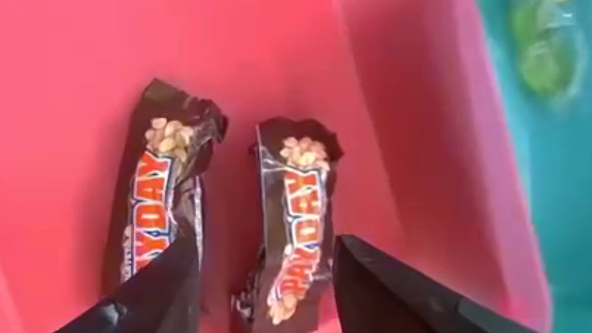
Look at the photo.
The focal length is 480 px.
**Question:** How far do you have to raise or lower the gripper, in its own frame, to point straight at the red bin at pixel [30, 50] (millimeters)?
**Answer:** up by 38

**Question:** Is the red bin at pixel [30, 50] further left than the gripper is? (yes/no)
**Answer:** yes

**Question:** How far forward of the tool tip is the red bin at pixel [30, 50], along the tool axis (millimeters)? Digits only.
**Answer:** 92

